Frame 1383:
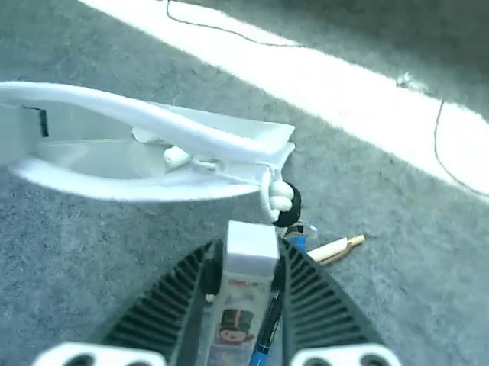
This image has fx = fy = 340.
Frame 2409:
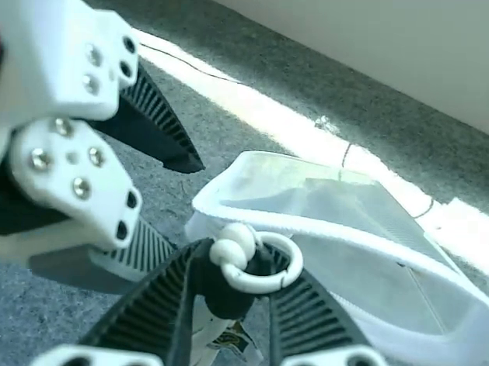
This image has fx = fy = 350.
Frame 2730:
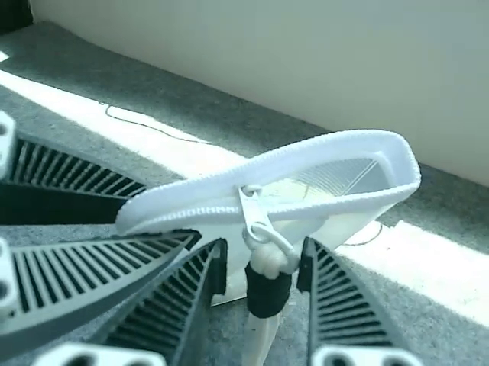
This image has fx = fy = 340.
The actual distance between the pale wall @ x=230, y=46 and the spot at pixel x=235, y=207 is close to 45 cm.
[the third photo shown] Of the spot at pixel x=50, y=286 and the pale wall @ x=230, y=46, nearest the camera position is the spot at pixel x=50, y=286.
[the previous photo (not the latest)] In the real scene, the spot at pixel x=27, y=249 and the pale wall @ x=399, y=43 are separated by 44 cm, point to point.
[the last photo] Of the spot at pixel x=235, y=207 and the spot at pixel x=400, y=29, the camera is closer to the spot at pixel x=235, y=207.
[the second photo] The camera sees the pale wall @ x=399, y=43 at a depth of 41 cm.
